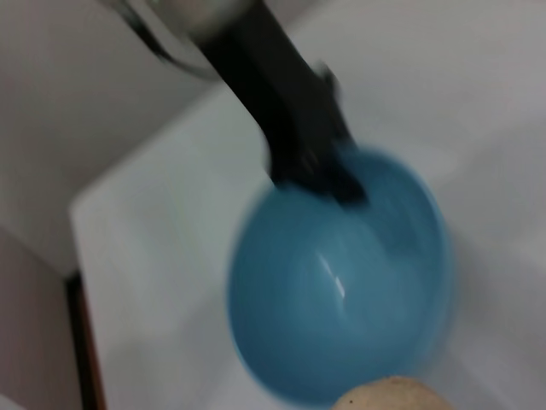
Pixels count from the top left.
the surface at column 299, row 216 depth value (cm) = 40.2
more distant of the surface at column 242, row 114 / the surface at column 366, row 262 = surface at column 242, row 114
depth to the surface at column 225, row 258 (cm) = 52.7
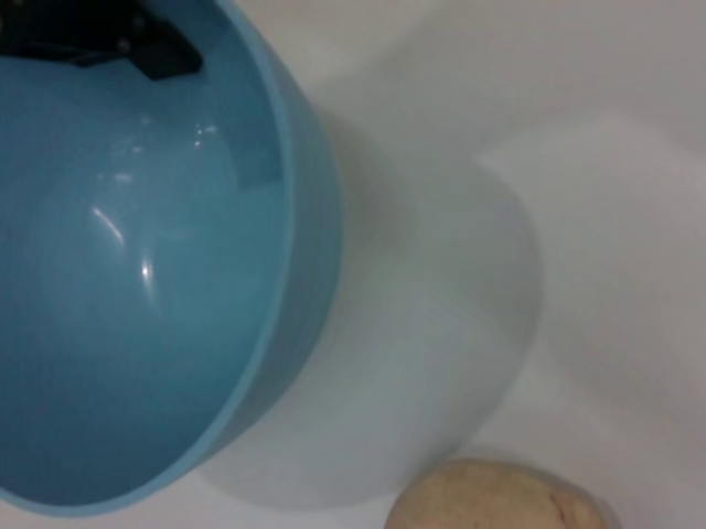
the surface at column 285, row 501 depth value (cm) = 25.1
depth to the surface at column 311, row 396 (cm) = 25.7
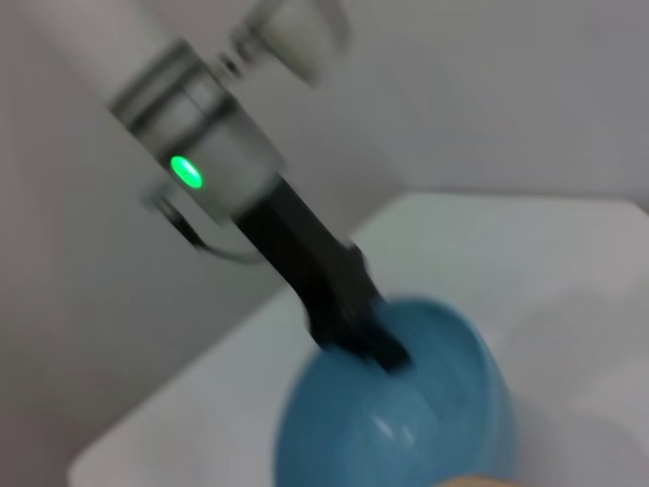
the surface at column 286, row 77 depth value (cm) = 85.3
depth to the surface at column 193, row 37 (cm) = 84.4
